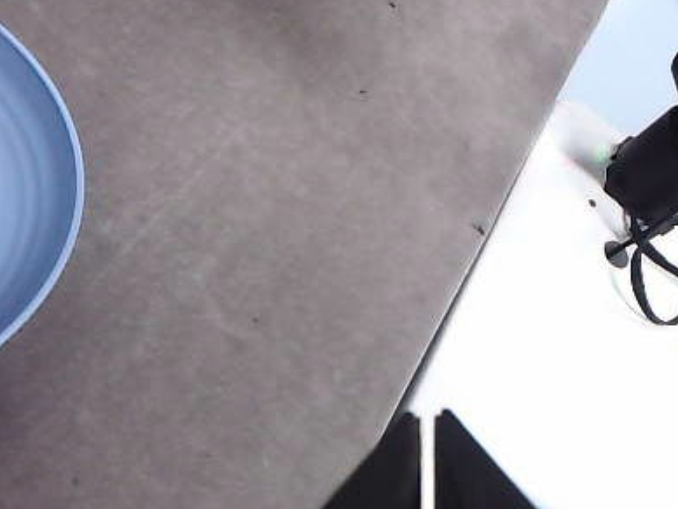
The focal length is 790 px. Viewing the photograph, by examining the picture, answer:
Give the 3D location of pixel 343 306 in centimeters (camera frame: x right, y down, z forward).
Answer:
(0.2, 2.6, 40.2)

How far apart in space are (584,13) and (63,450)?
0.49 m

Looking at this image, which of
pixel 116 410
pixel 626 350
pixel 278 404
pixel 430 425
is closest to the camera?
pixel 430 425

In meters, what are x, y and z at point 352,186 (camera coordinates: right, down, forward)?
(0.007, -0.038, 0.437)

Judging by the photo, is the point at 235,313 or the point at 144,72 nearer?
the point at 235,313

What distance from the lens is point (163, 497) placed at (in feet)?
1.08

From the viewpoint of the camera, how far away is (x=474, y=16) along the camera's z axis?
544 millimetres

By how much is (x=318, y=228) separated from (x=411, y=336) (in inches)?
2.92

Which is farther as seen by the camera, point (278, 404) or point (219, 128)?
point (219, 128)

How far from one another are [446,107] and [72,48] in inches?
8.53

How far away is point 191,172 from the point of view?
39.9cm

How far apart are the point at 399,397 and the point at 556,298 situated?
131 mm

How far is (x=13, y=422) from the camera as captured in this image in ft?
1.05

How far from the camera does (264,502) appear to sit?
34.6 centimetres

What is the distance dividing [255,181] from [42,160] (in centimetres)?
10.3

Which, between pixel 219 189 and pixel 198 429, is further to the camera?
pixel 219 189

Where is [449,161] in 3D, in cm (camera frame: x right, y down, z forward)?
(6.7, -5.6, 47.6)

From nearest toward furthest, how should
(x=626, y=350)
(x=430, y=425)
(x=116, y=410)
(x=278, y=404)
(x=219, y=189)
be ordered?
(x=430, y=425), (x=116, y=410), (x=278, y=404), (x=219, y=189), (x=626, y=350)

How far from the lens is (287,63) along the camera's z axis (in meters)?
0.45

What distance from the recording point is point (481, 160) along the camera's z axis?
0.49m

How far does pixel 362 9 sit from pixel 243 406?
267 mm

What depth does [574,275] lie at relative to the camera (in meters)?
0.48

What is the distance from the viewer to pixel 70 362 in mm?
338
